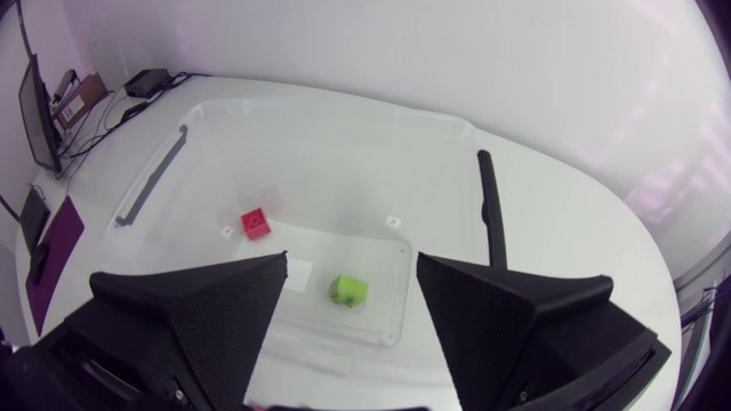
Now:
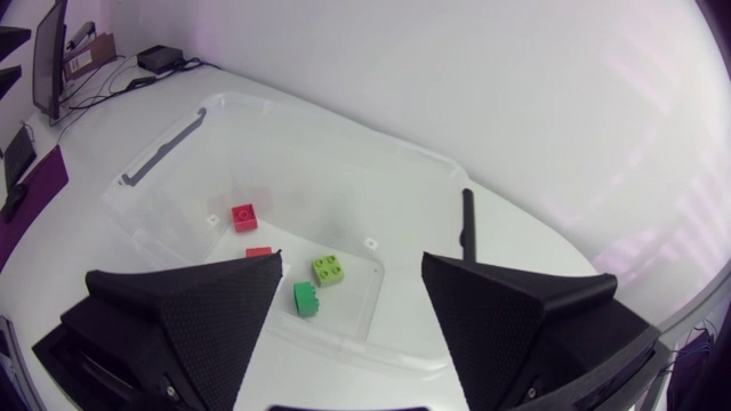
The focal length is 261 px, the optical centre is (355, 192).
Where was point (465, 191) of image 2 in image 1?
[480, 153]
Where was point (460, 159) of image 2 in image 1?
[472, 113]
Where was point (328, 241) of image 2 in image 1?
[347, 229]
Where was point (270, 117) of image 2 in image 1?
[252, 116]
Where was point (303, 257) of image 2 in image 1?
[323, 253]
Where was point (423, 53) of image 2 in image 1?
[407, 10]
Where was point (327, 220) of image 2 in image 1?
[341, 208]
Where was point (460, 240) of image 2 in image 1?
[483, 214]
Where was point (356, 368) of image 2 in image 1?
[397, 358]
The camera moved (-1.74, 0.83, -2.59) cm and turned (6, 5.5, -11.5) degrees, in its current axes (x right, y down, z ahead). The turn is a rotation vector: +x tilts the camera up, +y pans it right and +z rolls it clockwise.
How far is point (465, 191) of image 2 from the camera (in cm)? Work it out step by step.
Match in image 1: (480, 153)
Lens distortion: too large to triangulate
Estimated depth ≈ 20.4 cm
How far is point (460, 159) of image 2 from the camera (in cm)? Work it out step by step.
Match in image 1: (472, 113)
Lens distortion: too large to triangulate
Estimated depth ≈ 52.6 cm
